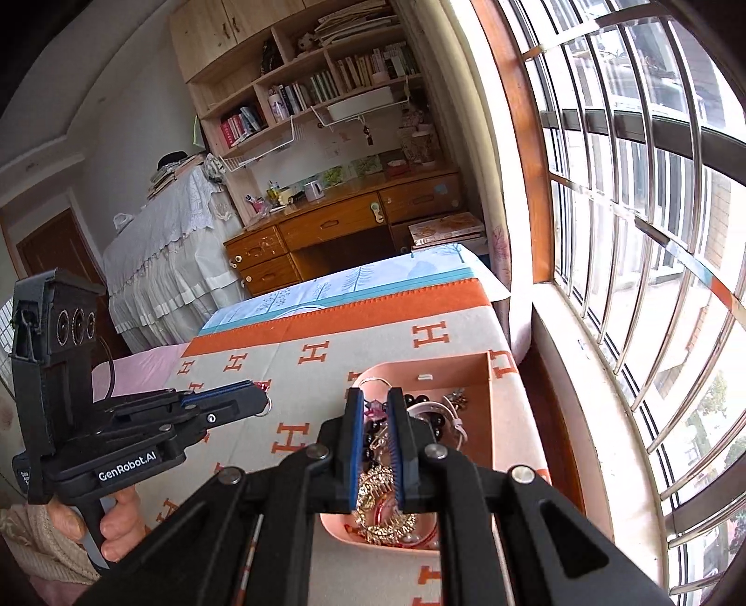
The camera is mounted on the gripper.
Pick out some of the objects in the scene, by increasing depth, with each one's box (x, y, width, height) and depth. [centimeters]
1. book: [409, 212, 76, 35], 90.4 cm
2. wooden desk: [225, 165, 238, 131], 117.2 cm
3. wooden bookshelf: [222, 74, 200, 84], 120.7 cm

